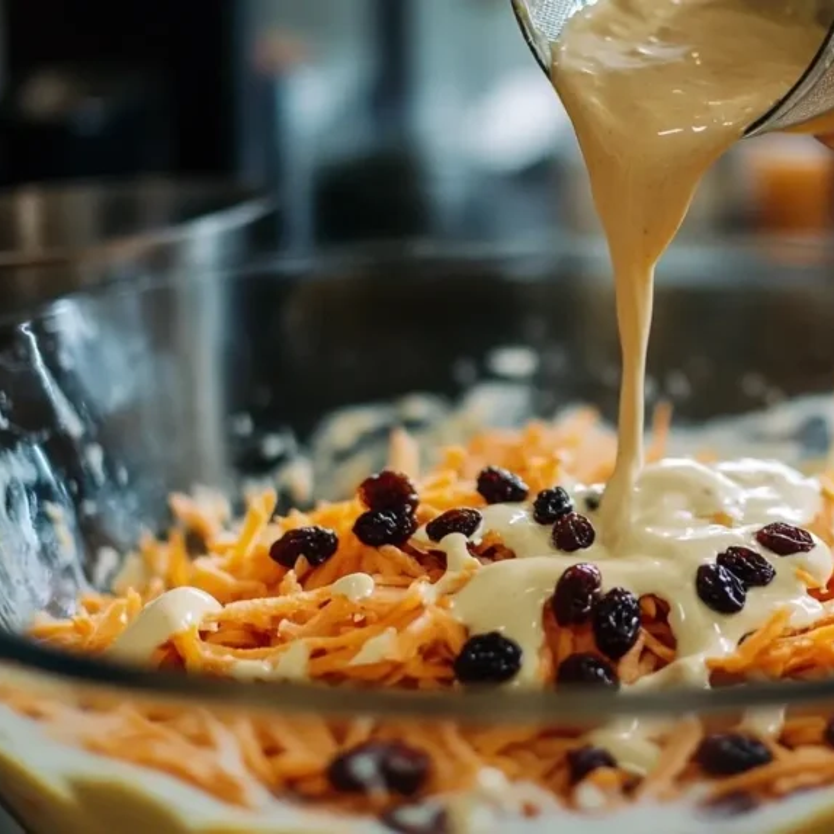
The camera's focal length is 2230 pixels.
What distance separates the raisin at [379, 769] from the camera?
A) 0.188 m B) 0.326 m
B
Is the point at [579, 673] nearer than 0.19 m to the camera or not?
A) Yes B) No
B
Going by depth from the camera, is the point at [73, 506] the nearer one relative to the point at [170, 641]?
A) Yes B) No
B
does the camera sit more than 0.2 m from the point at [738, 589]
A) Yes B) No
A
